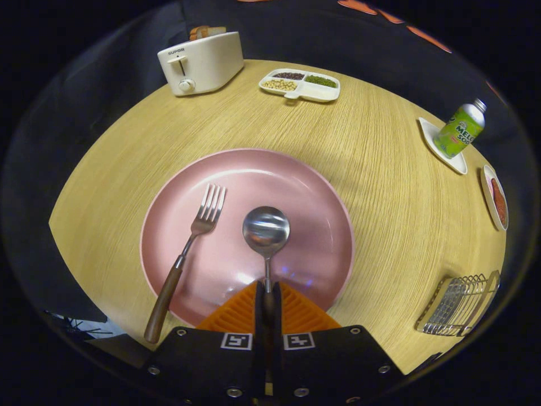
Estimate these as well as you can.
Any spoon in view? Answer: Yes
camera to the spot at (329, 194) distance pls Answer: About 18 centimetres
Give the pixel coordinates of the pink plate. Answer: (298, 186)
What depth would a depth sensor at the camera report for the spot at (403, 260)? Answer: About 17 centimetres
